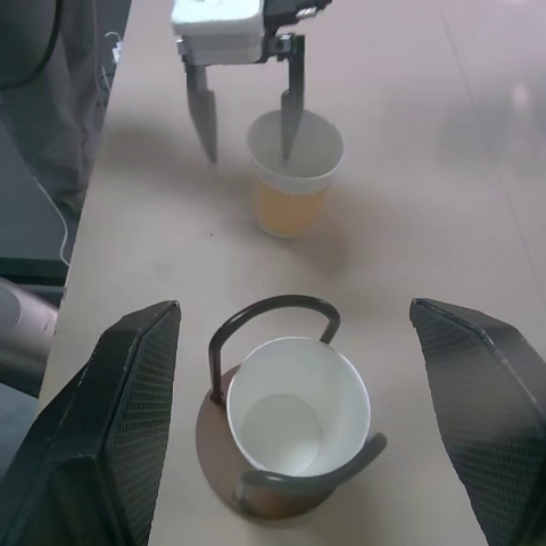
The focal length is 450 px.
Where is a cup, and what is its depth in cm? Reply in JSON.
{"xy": [290, 188], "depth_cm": 32.5}
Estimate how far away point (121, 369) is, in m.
0.070
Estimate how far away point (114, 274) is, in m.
0.363
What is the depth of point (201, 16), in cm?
25.7
